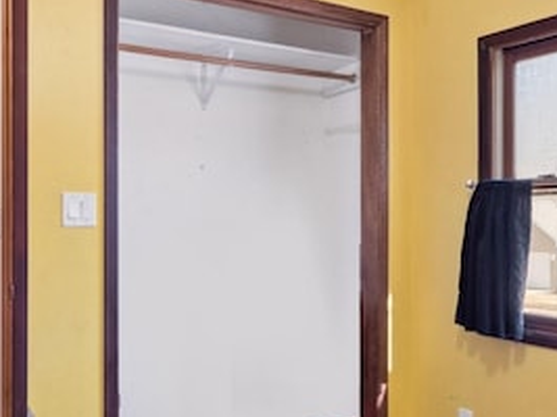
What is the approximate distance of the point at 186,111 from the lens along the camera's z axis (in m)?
3.22

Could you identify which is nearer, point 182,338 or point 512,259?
point 512,259

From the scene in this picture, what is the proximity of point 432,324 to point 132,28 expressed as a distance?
1915 mm

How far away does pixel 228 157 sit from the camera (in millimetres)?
3341

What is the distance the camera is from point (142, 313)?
10.0 feet

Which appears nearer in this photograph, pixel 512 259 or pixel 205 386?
pixel 512 259

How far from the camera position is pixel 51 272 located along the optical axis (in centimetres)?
219

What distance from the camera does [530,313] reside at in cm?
264

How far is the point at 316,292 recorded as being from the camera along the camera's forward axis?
3642 millimetres

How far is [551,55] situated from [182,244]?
71.6 inches

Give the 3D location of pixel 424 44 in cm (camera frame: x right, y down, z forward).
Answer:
(67, -76, 307)

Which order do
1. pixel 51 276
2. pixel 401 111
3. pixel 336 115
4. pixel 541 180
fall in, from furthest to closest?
pixel 336 115 > pixel 401 111 > pixel 541 180 > pixel 51 276

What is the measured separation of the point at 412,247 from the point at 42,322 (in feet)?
5.69

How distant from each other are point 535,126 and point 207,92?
1.52 metres

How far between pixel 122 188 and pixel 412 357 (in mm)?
1596

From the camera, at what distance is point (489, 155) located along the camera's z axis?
2.77 meters

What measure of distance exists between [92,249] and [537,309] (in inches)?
69.2

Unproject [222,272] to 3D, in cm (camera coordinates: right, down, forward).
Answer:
(-30, 33, 330)

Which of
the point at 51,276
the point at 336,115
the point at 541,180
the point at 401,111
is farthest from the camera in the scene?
the point at 336,115

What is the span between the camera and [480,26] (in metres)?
2.82

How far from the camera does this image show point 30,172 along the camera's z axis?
2155mm

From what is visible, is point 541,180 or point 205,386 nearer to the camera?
point 541,180

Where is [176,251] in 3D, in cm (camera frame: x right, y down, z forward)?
(-51, 21, 316)
